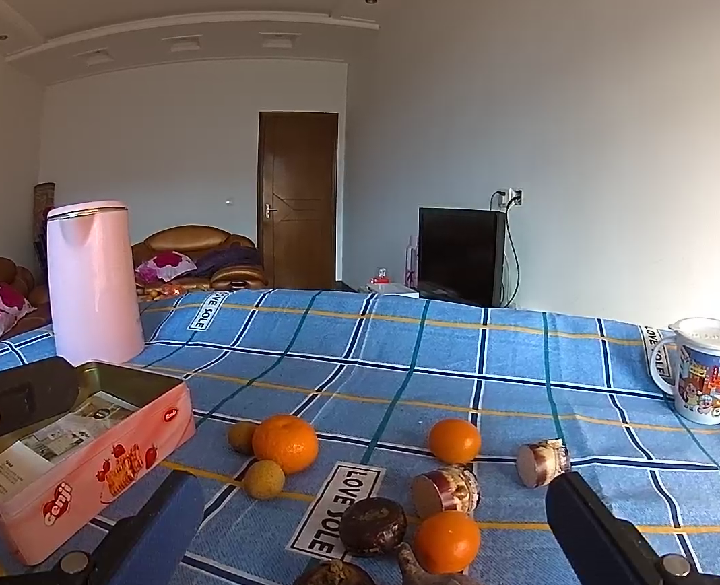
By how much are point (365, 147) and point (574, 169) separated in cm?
271.4

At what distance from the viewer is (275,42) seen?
12.042ft

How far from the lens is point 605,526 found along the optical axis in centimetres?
6.8

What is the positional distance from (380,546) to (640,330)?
45.8 centimetres

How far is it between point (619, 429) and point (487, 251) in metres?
1.47

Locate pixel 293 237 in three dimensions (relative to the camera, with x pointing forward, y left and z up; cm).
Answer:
(460.2, 73.7, 62.9)

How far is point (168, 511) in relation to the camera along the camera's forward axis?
0.08 meters

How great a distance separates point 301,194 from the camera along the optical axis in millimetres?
4548

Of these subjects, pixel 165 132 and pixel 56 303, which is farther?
pixel 165 132

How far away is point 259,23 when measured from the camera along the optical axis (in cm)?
318.6

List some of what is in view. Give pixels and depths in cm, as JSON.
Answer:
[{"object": "pink kettle", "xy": [95, 285], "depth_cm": 45.4}, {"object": "pink open tin box", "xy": [100, 464], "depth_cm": 21.7}, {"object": "printed mug", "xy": [706, 371], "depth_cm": 30.5}]

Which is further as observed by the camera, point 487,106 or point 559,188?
point 487,106

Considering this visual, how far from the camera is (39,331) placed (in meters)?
0.51

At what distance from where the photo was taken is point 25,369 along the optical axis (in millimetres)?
96

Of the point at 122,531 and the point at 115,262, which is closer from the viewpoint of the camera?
the point at 122,531

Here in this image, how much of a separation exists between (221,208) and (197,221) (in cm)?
28.6

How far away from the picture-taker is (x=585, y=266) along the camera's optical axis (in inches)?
54.29

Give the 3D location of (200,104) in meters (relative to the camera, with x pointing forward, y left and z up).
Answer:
(3.957, 1.719, 2.098)
